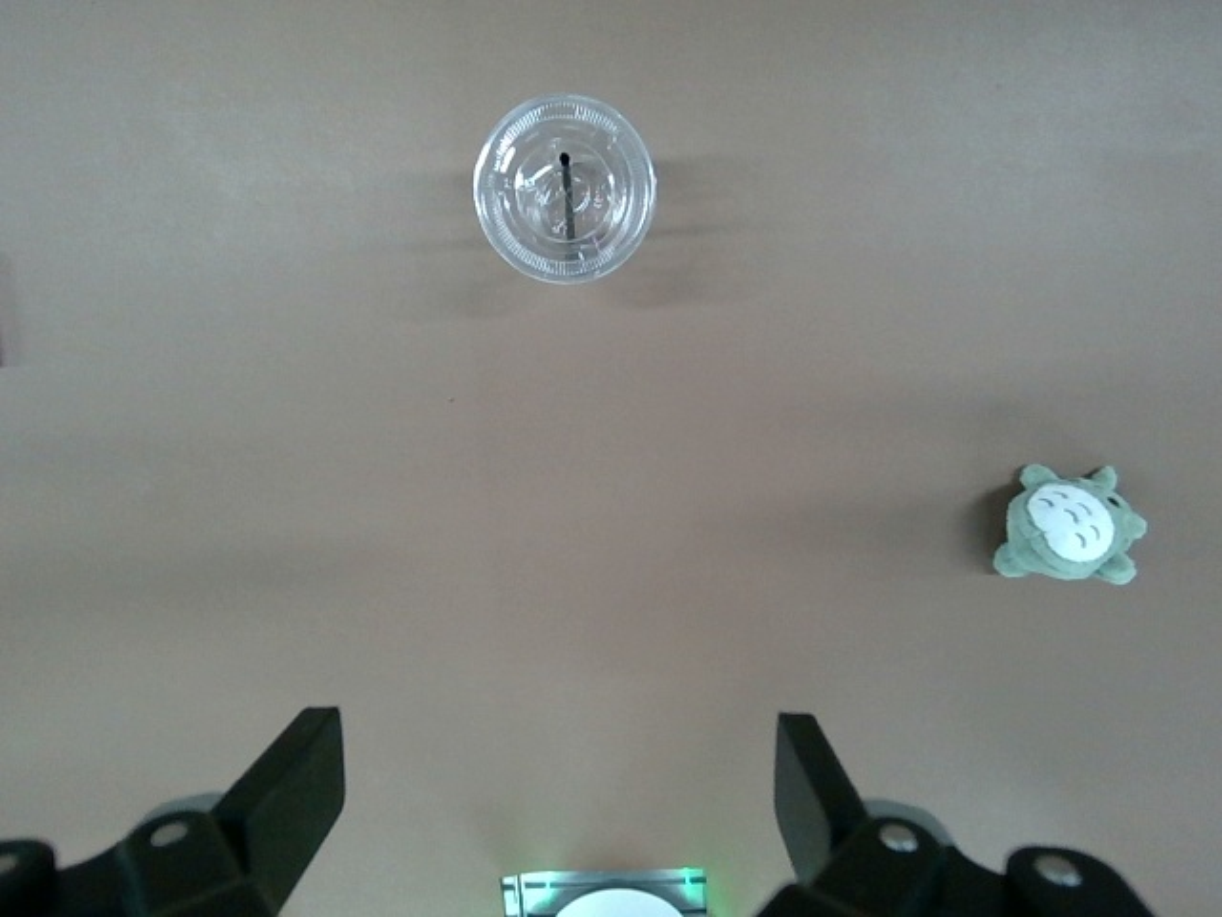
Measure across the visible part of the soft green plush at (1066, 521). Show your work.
Real size ≈ 10.9 cm
Endpoints: (1006, 517), (1147, 527)
Apparent size = √((1147 - 1006)² + (527 - 517)²) = 141 px
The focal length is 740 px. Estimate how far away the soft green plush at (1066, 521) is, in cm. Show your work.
Distance = focal length · real size / apparent size = 740 · 10.9 / 141 = 57.2 cm
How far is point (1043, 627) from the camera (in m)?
0.63
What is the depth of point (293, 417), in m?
0.58
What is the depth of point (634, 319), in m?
0.56
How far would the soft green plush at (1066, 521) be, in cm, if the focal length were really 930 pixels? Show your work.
Distance = focal length · real size / apparent size = 930 · 10.9 / 141 = 71.9 cm
